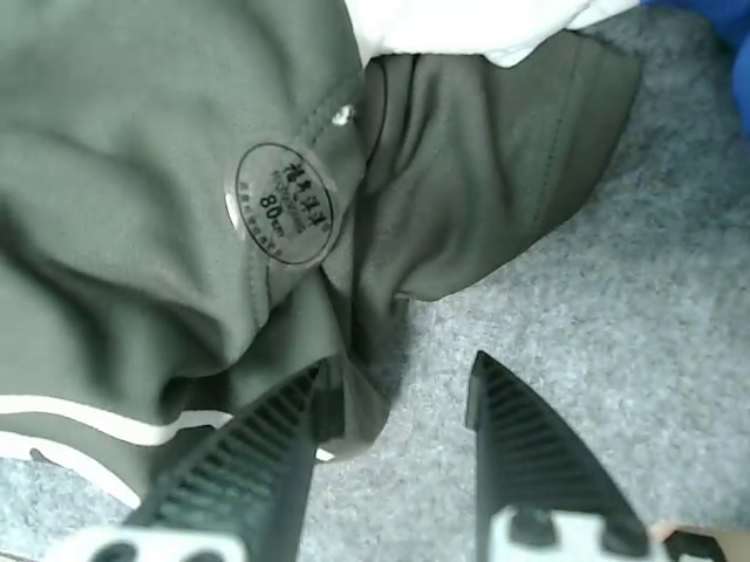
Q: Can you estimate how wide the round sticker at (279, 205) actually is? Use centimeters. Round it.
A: 2 cm wide.
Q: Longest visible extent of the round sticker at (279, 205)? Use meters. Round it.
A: I'd put the round sticker at (279, 205) at 0.03 m.
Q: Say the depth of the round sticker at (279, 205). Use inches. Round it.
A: Its depth is about 5 in.
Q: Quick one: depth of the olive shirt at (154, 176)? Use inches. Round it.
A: Its depth is about 5 in.
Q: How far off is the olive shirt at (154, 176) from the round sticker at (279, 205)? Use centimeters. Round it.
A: It comes to 3 cm.
